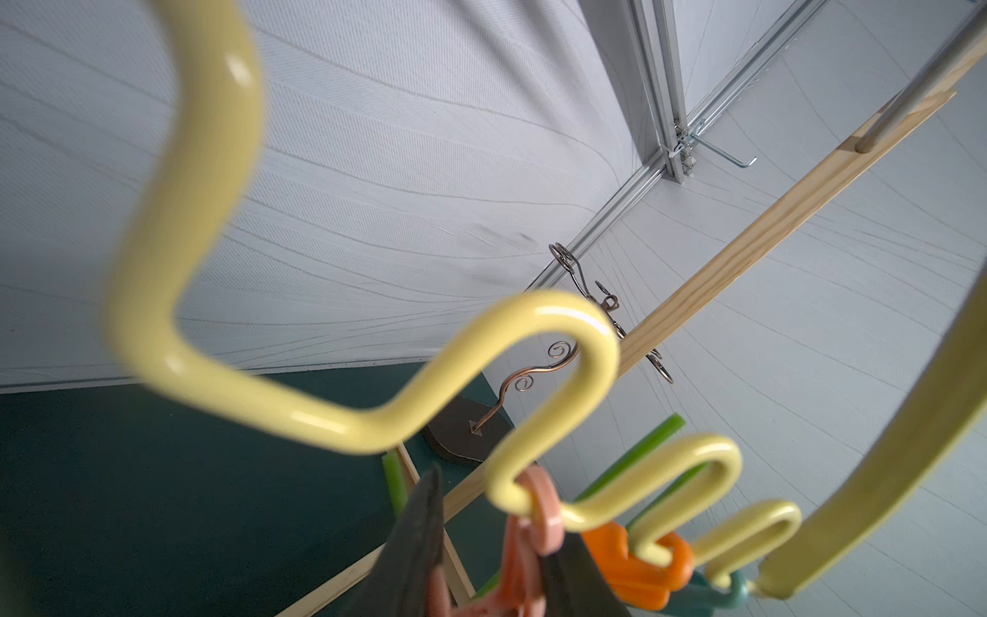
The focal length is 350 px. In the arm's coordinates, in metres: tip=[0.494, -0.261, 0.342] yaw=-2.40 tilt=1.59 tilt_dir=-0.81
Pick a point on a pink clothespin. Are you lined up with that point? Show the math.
Pink clothespin: pixel (536, 526)
Where the gripper would land if it went straight down: below the picture
Error right in the picture ~ -0.002 m
Error up in the picture ~ -0.018 m (measured parallel to the ground, though from here the point appears above the landing spot)
Picture right, in the arm's axes = (cos(yaw), sin(yaw)) = (cos(-2.40), sin(-2.40)) = (-0.737, -0.675)
Picture up, in the arm's axes = (-sin(yaw), cos(yaw)) = (0.675, -0.737)
Move = error right * picture right + error up * picture up = -0.002 * (-0.737, -0.675) + (-0.018) * (0.675, -0.737) = (-0.011, 0.015) m
Target = tip + move = (0.494, -0.261) + (-0.011, 0.015) = (0.483, -0.246) m
Length of the move = sqrt((-0.011)**2 + 0.015**2) = 0.019 m
Lined up (within 0.02 m)? 0.019 < 0.02, so yes
